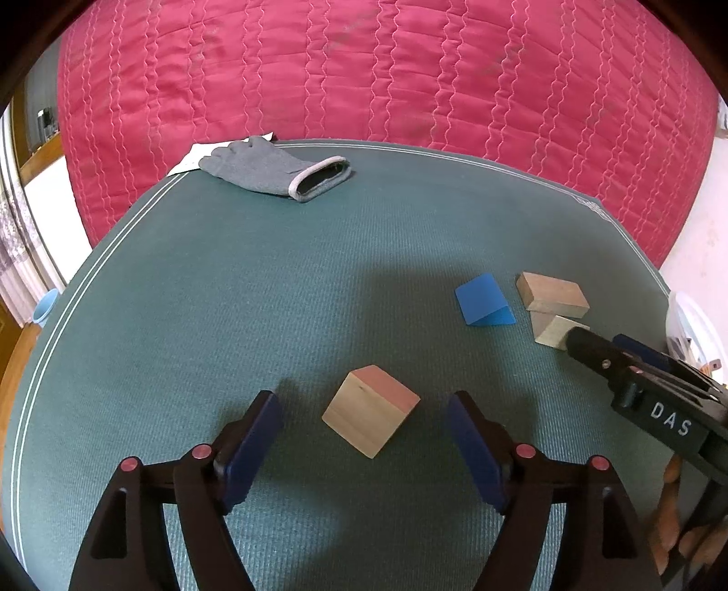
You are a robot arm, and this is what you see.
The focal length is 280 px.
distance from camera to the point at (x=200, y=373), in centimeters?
About 12.7 cm.
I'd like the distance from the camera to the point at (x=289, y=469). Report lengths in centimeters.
About 10.4 cm.
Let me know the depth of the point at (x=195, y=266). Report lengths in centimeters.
About 17.7 cm.
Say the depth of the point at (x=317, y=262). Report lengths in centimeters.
About 18.6 cm.
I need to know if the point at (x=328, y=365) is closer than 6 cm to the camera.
No.
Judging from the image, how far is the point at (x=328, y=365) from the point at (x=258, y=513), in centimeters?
About 8.0 cm.
